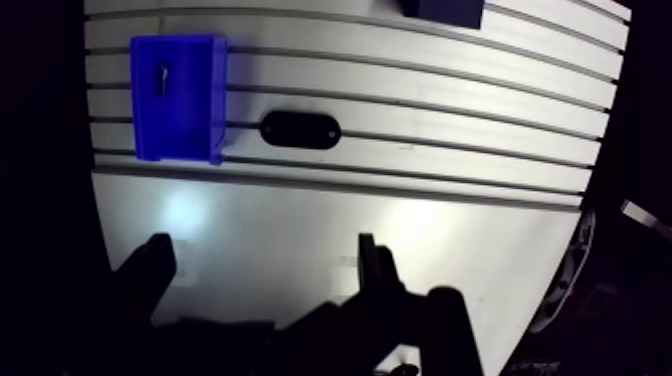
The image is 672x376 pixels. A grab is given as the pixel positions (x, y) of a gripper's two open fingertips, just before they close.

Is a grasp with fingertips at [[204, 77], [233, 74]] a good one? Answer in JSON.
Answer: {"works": true}

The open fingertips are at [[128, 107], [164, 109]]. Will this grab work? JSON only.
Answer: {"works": true}

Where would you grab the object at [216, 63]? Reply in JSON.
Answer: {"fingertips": [[204, 93], [231, 94]]}

